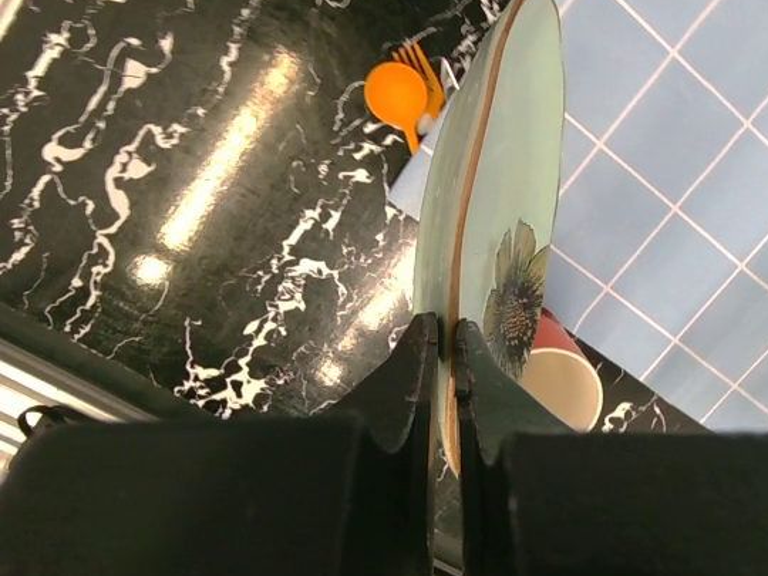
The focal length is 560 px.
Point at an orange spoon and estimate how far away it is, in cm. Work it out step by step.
Position in the image: (393, 90)
Edges: (383, 121), (423, 82)
Apparent size = sqrt((423 - 383)**2 + (121 - 82)**2) = 56 px
Actual size ~ 3.8 cm
Distance = focal length * actual size / apparent size = 560 * 3.8 / 56 = 38.0 cm
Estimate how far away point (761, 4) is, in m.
0.394
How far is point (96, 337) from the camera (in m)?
0.411
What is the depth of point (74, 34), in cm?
34.9
